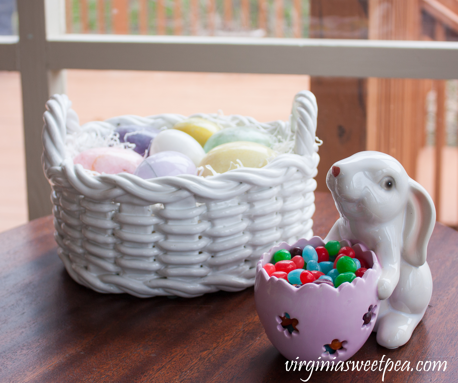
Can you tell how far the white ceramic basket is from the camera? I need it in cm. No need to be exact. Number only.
57

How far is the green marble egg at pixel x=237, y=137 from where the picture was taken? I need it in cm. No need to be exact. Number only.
69

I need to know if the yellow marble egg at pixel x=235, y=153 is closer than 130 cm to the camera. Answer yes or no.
yes

